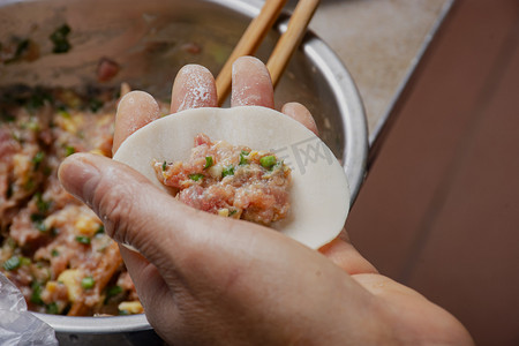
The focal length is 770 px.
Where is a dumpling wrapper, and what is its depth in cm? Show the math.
Pixel: (256, 134)
Endpoints: (152, 122), (348, 196)
Size in pixels = sqrt((348 - 152)^2 + (196 - 122)^2) = 210 px
Physical size ≈ 8.3 cm
Depth = focal length * physical size / size in pixels = 770 * 8.3 / 210 = 30.4 cm
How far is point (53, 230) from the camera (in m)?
0.391
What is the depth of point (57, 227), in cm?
39.1
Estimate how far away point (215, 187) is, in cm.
28.7
